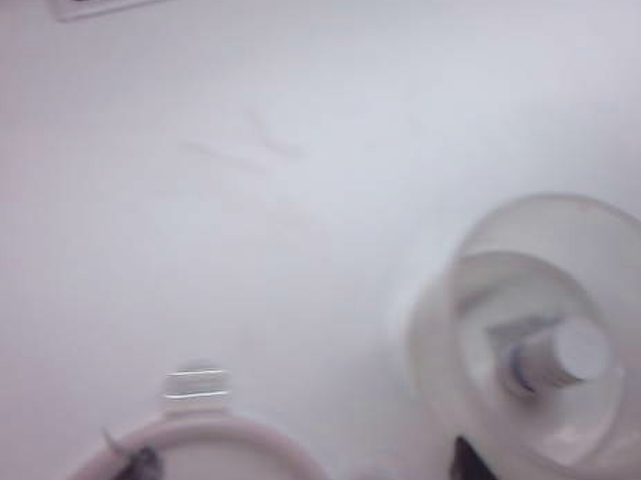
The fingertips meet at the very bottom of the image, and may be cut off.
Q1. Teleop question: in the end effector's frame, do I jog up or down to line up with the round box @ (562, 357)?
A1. down

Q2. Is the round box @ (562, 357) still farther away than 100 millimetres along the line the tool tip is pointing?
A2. yes

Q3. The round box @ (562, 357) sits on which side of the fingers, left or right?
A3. right

